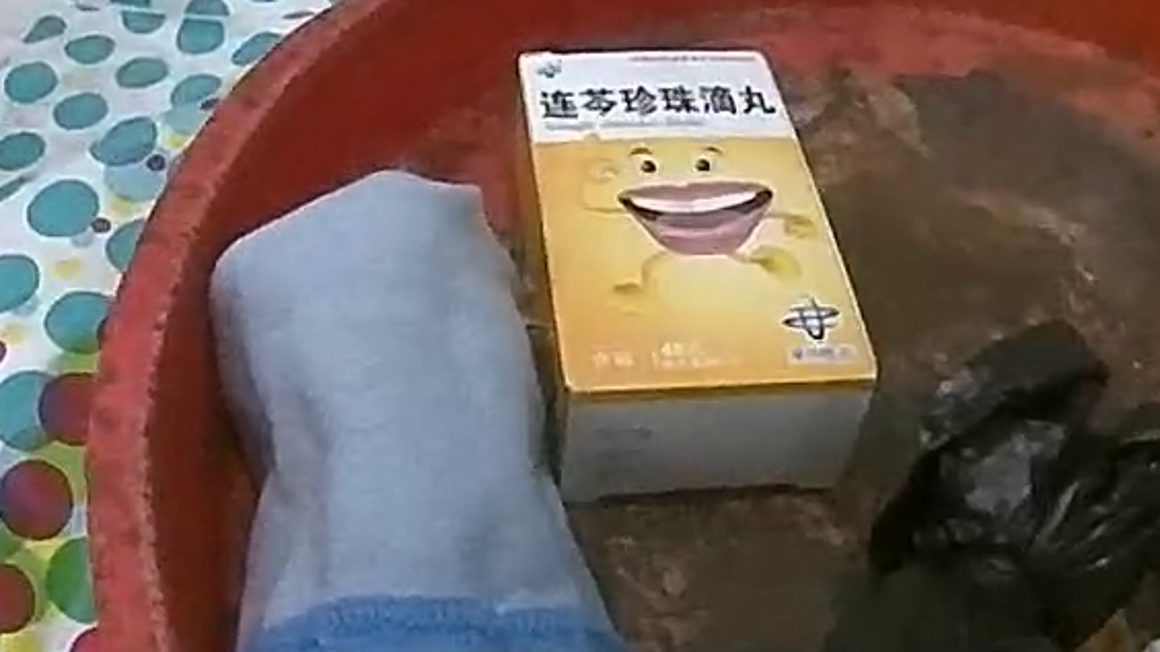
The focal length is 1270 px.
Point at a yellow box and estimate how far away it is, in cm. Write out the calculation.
Position in the image: (687, 268)
Endpoints: (536, 277), (840, 262)
Span in the image = √((840 − 536)² + (277 − 262)²) = 304 px
Actual span ≈ 5.2 cm
Depth = focal length × actual span / span in the image = 1270 × 5.2 / 304 = 21.7 cm
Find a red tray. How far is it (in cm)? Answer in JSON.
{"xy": [1019, 83], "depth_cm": 29.1}
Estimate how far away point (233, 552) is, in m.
0.187
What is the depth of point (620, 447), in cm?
19.9
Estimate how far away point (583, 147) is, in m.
0.227
